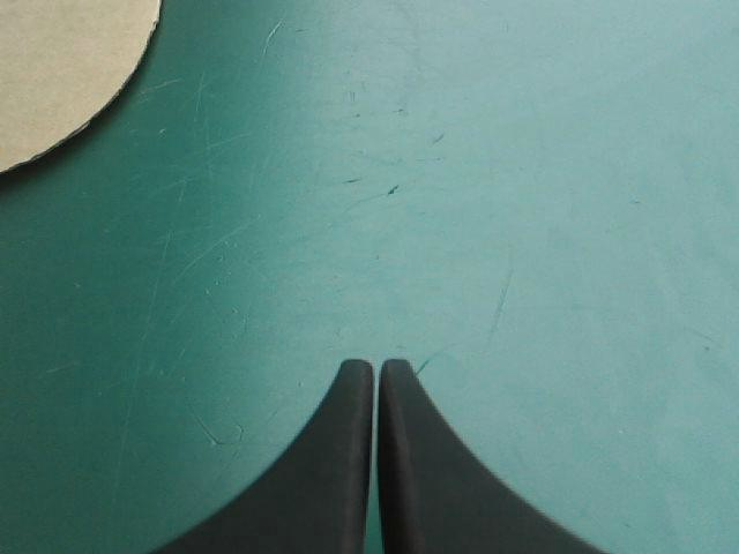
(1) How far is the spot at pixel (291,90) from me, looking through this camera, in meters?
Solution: It's 0.262 m away.
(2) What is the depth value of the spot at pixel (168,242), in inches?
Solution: That's 9.3 in.
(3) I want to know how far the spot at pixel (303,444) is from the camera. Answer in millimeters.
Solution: I'd say 84 mm.
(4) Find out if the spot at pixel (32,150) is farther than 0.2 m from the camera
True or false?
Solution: True.
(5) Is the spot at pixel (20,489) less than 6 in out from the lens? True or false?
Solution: False.
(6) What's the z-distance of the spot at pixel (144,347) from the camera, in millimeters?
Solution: I'd estimate 220 mm.
